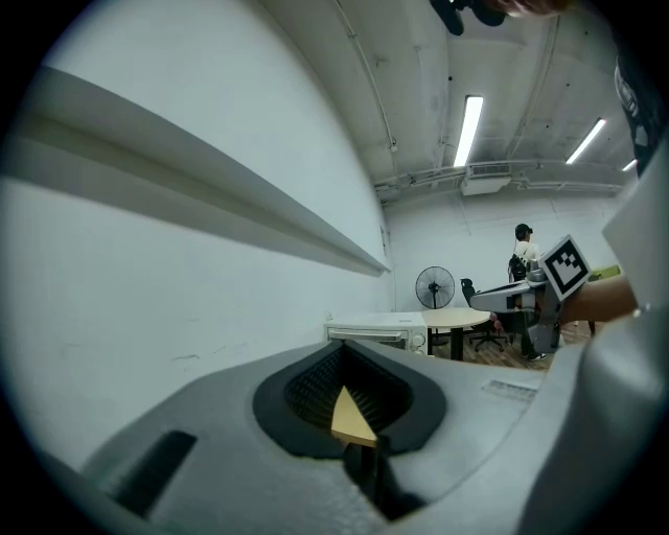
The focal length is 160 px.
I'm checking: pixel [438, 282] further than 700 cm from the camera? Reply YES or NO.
NO
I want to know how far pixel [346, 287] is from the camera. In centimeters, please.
Looking through the camera, pixel [346, 287] is about 133.2 cm away.
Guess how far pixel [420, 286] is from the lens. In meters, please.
Seen from the camera, pixel [420, 286] lies at a depth of 2.858 m.
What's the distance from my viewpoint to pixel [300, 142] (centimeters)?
From the lens, pixel [300, 142] is about 63.7 cm away.
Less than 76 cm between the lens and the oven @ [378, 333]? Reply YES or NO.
YES
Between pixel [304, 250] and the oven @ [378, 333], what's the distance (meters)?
As the crow flies, pixel [304, 250] to the oven @ [378, 333] is 0.565 m.
